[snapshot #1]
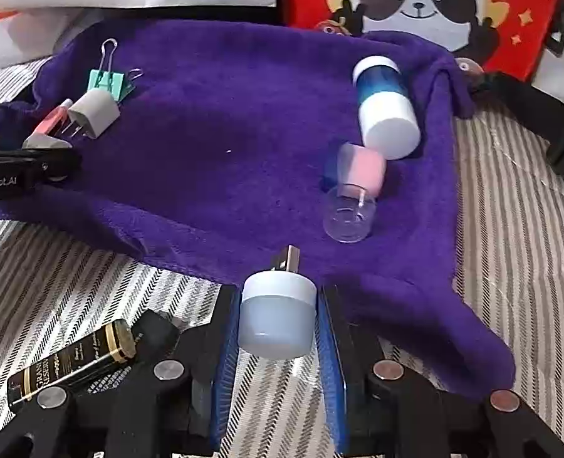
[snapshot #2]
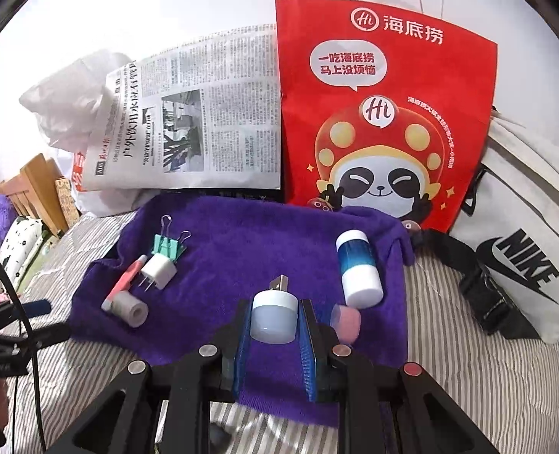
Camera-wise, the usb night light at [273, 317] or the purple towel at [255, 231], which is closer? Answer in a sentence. The usb night light is in front.
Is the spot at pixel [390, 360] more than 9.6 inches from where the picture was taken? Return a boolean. false
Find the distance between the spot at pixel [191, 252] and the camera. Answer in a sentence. The spot at pixel [191, 252] sits about 10.8 inches away.
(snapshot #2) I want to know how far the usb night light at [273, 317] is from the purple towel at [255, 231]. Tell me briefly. Just about 7.6 inches.
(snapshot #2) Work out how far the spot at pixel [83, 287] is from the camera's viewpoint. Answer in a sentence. I'd estimate 7.7 inches.
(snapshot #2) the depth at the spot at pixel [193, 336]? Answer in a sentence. I'd say 7.5 inches.
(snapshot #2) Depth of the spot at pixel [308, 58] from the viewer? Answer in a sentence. The spot at pixel [308, 58] sits about 7.4 inches away.
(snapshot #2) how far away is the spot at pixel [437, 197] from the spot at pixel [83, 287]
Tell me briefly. Close to 16.9 inches.
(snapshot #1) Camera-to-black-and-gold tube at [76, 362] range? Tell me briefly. Looks like 6.1 inches.
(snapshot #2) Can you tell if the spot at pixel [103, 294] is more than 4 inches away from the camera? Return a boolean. true
